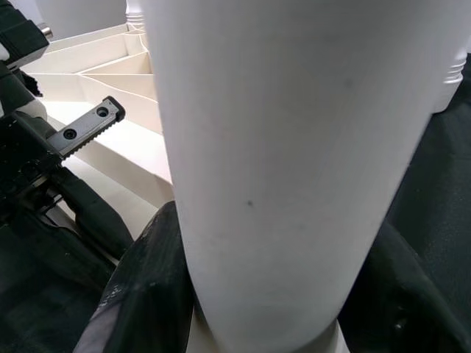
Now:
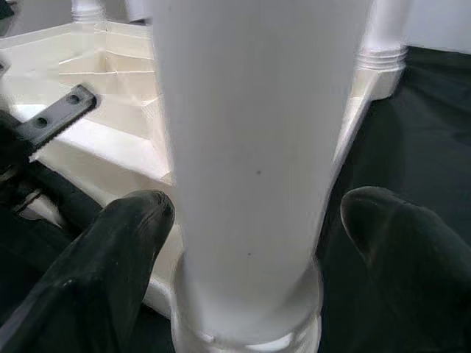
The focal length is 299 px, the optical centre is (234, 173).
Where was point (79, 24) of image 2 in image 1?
[130, 25]
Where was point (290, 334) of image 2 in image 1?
out of view
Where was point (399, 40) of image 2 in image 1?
[464, 48]
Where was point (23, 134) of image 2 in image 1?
[54, 144]
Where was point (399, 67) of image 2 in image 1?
[459, 78]
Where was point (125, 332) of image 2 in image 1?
on the gripper
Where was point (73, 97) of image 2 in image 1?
[102, 109]
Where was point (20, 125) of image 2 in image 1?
[53, 135]
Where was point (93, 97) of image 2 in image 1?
[119, 110]
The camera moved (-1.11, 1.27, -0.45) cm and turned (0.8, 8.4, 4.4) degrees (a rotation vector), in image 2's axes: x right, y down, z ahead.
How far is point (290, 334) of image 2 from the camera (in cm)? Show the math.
In image 1: out of view, so can't triangulate
Depth ~ 7.8 cm
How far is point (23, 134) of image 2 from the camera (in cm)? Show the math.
In image 1: (54, 144)
Lens distortion: small
With the camera's turn undone = (54, 144) rotated by (-0.8, -8.4, -4.4) degrees = (-14, 162)
Parallax in x = -14 - 23 = -37 px
Pixels from centre = -14 - 234 = -248 px
Depth = (focal length * move right - pixels from centre * move ahead) / parallax = (299 * (-1.11) - (-248) * (-0.45)) / (-37) = (-331.89 - 111.6) / (-37) = -443.49 / (-37) = 12.0 cm
